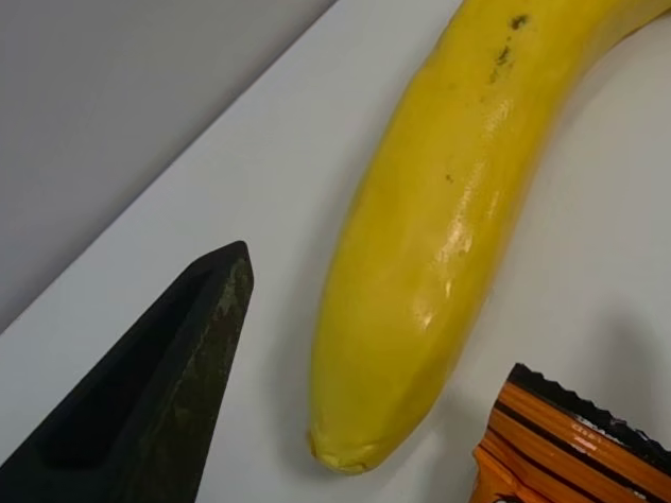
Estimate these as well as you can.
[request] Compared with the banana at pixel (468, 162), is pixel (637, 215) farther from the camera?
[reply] Yep.
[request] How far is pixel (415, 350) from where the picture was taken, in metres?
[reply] 0.137 metres.
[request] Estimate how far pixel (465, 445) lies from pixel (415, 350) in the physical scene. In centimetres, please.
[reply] 3.5 centimetres.
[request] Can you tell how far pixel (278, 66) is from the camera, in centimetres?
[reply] 21.1 centimetres.
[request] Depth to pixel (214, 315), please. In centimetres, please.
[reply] 10.5 centimetres.
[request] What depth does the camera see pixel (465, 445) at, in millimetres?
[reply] 156 millimetres.
